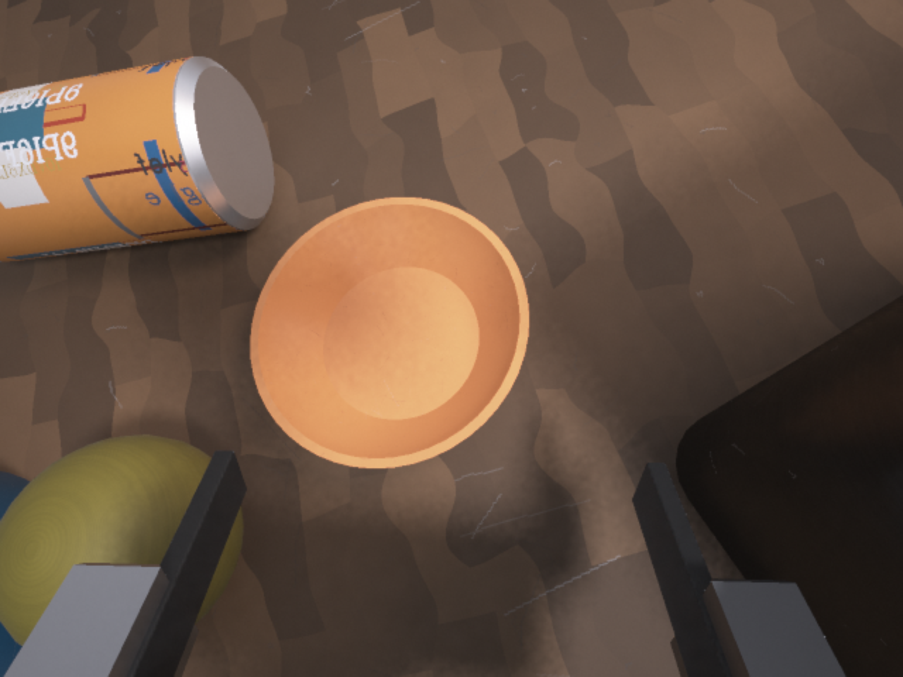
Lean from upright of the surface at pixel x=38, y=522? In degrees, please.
81°
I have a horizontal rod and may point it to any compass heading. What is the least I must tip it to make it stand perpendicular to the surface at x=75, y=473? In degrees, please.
54°
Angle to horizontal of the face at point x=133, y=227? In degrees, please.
88°
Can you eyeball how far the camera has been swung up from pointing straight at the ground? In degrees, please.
21°
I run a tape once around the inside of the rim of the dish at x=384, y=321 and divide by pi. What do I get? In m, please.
0.10m
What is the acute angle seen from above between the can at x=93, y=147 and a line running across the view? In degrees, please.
3°
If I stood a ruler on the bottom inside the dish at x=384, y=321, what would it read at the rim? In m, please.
0.02m
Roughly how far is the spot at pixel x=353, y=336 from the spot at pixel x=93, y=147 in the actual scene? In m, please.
0.11m
